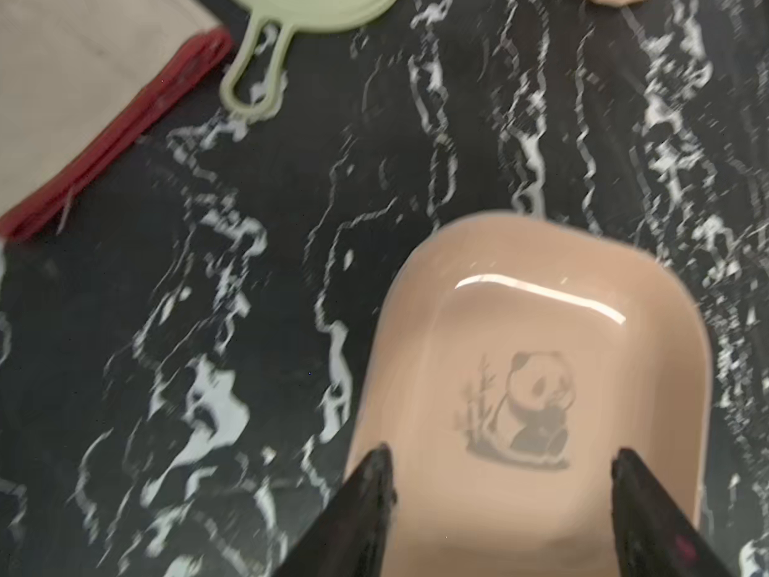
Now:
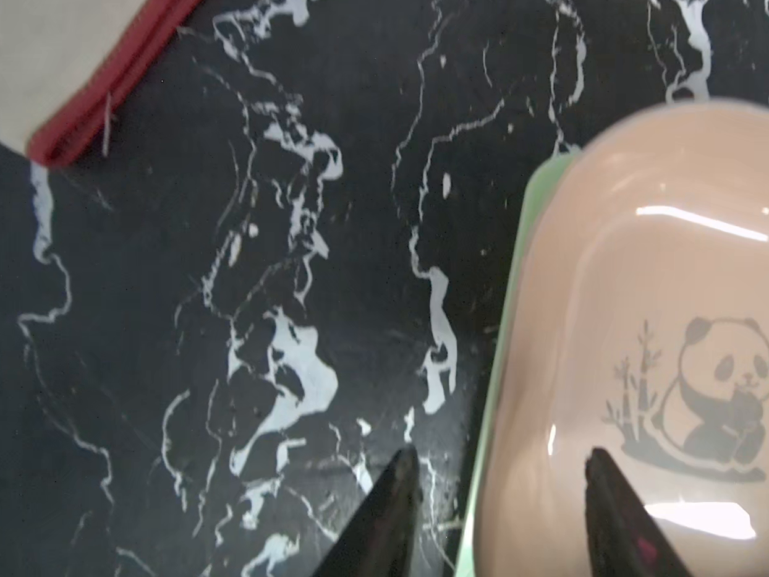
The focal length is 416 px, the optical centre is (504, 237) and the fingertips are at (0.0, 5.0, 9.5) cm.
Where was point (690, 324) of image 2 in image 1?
[515, 357]
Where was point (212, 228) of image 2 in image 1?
[149, 292]
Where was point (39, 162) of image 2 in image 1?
[1, 238]
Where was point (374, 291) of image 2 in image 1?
[285, 341]
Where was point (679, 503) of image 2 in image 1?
[508, 488]
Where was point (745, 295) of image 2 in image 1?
[552, 334]
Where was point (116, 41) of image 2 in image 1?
[85, 147]
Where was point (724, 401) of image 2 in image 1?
[539, 410]
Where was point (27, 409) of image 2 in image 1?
out of view
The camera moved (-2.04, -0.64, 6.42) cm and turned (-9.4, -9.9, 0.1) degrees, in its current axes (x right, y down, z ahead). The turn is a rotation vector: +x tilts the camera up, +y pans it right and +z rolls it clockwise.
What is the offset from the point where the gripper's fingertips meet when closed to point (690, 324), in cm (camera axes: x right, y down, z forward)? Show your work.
In image 1: (515, 357)
Lens distortion: small
Without the rotation = (515, 357) rotated by (9.4, 9.9, -0.1) degrees = (587, 287)
Shift in x = 587 - 690 = -103 px
Pixels from centre = 587 - 504 = 83 px
Depth = (focal length * move right - pixels from centre * move ahead) / shift = (416 * (-2.04) - 83 * 6.42) / (-103) = (-848.64 - 532.86) / (-103) = -1381.5 / (-103) = 13.4 cm
Right of the camera: about 6.0 cm
Down from the camera: about 2.6 cm
Offset = (right, down, depth) - fingertips = (6.0, 2.6, 13.4) - (0.0, 5.0, 9.5) = (6.0, -2.4, 3.9) cm
Between the fingers? no
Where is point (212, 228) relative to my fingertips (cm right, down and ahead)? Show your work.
In image 1: (149, 292)
Lens distortion: small
Without the rotation = (149, 292) rotated by (9.4, 9.9, -0.1) degrees = (260, 221)
Shift in x = 260 - 212 = 48 px
Pixels from centre = 260 - 504 = -244 px
Depth = (focal length * move right - pixels from centre * move ahead) / shift = (416 * (-2.04) - (-244) * 6.42) / 48 = (-848.64 - (-1566.48)) / 48 = 717.84 / 48 = 15.0 cm
Right of the camera = (x - centre x) * depth / focal length = (212 - 504) * 15.0 / 416 = -10.5 cm
Down from the camera = (y - centre y) * depth / focal length = (228 - 237) * 15.0 / 416 = -0.3 cm
Offset = (right, down, depth) - fingertips = (-10.5, -0.3, 15.0) - (0.0, 5.0, 9.5) = (-10.5, -5.3, 5.5) cm
Between the fingers? no
